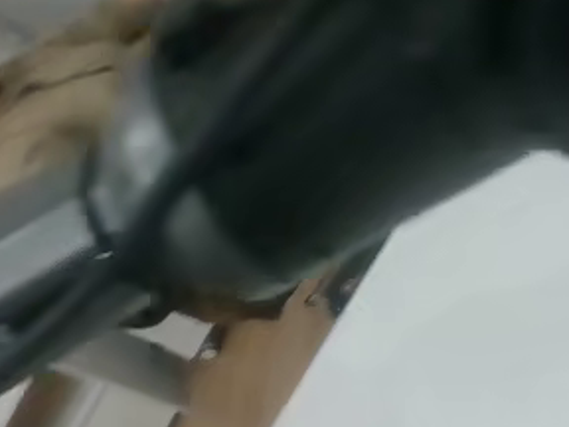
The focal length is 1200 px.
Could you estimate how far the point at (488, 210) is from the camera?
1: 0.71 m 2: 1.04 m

1

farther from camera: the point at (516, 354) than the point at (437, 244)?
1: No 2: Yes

1

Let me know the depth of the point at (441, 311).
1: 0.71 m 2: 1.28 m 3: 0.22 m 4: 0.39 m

1

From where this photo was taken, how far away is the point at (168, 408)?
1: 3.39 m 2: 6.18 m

1

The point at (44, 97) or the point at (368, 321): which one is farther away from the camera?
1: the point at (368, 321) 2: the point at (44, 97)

2

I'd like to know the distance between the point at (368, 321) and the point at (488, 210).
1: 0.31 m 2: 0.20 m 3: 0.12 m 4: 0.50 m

3

